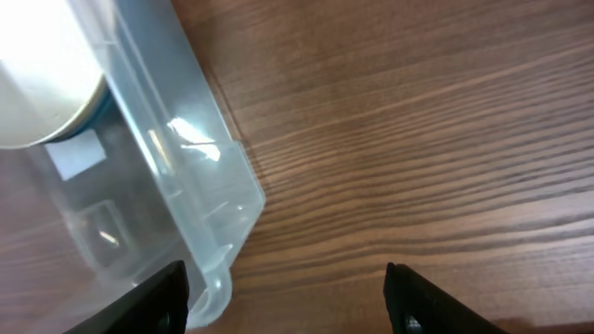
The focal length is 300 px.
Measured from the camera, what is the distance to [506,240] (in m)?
0.245

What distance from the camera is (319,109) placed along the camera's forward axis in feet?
0.841

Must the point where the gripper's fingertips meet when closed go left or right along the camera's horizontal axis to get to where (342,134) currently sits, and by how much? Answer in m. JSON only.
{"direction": "right", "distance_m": 0.042}

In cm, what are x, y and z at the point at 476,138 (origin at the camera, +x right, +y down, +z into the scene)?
(14.3, -2.1, 23.4)

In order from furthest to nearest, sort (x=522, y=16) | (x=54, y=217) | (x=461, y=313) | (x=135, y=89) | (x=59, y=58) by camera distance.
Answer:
(x=54, y=217), (x=59, y=58), (x=522, y=16), (x=135, y=89), (x=461, y=313)

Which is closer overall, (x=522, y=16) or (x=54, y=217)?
(x=522, y=16)

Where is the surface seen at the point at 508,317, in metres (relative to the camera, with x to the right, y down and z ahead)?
(0.186, 0.132, 0.259)

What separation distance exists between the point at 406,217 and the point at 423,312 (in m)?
0.201

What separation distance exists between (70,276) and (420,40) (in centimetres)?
46.3

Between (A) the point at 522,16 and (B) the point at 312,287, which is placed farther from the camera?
(B) the point at 312,287

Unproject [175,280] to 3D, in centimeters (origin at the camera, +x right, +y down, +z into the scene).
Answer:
(-3.3, 3.2, 8.3)

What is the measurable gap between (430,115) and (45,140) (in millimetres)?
295

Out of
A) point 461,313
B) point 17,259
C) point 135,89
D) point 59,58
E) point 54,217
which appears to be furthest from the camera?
point 17,259

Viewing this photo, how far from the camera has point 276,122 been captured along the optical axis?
26.7 cm

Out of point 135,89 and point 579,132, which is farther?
point 579,132

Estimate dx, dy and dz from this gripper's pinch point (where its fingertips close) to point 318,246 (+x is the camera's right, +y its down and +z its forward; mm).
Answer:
(23, 41, 190)

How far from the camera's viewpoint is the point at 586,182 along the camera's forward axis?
224 mm

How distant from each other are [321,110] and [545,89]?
0.164m

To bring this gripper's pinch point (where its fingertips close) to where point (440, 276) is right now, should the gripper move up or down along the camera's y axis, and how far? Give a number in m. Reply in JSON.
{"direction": "down", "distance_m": 0.063}

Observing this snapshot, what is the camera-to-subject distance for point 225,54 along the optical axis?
26.4 cm

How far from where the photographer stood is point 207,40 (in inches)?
10.43

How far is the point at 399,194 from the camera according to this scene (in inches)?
10.11

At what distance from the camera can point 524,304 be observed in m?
0.254

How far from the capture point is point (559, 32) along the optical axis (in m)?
0.208

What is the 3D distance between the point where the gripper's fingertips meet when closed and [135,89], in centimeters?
12.0

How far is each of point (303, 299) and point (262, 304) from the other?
46 millimetres

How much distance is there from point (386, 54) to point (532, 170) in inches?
5.66
